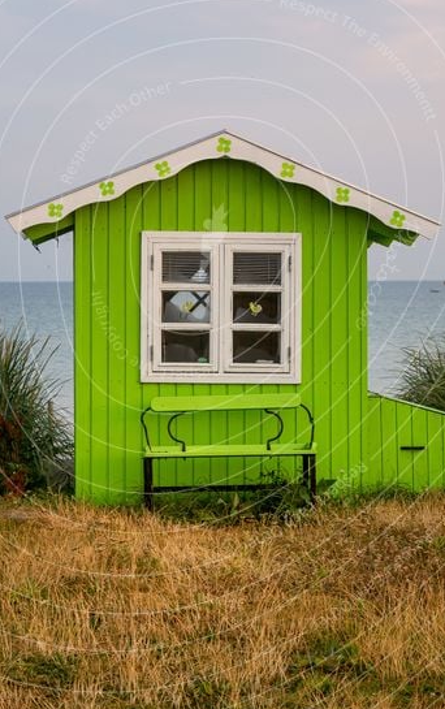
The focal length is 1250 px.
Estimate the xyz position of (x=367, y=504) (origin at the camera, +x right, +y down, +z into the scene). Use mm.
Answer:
(1178, 1212, 10223)

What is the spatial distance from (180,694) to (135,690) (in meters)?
0.23

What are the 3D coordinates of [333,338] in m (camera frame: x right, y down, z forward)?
(0.95, -0.13, 10.68)

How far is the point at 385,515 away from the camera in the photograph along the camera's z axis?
969 cm

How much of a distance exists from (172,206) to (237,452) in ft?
7.06

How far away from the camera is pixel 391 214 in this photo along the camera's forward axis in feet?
34.6

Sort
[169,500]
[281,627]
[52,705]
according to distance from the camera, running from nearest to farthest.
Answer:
[52,705]
[281,627]
[169,500]

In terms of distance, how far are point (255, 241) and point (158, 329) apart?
1.12m

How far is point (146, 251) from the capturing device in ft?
34.4

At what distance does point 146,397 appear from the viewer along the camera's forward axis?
10554 millimetres

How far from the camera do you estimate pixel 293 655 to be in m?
6.69

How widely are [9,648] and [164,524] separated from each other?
297cm

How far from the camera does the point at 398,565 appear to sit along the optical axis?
27.0ft

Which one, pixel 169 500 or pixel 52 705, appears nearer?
pixel 52 705

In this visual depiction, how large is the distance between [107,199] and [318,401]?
248 cm

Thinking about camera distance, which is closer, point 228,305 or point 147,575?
point 147,575

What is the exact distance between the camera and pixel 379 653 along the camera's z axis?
21.8 ft

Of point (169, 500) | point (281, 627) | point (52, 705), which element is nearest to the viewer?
point (52, 705)

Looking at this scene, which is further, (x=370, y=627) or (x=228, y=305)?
(x=228, y=305)

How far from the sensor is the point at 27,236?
10547 mm

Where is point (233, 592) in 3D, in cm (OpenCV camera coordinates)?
(7, 144, 766)

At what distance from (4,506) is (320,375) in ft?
9.48

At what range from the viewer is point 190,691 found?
20.4ft
